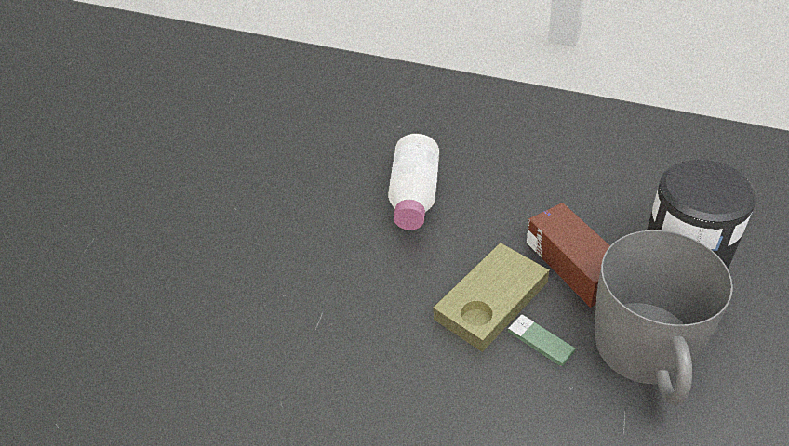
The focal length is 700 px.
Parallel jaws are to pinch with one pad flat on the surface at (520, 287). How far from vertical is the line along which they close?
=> about 0°
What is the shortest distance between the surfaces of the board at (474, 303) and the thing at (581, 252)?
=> about 0.014 m
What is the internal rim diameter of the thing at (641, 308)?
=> about 0.093 m
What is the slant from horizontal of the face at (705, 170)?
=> about 0°
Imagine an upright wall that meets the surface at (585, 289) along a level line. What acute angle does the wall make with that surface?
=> about 0°
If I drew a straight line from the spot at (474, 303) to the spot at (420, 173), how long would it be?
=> about 0.152 m
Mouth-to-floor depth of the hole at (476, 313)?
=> about 0.012 m
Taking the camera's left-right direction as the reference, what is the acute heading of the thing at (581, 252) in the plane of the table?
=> about 61°
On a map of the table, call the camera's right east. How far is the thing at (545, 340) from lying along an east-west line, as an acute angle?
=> about 43°
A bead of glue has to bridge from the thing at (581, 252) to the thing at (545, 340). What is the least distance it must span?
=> about 0.049 m
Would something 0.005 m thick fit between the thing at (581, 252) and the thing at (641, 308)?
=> yes
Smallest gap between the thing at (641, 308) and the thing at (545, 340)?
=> about 0.019 m
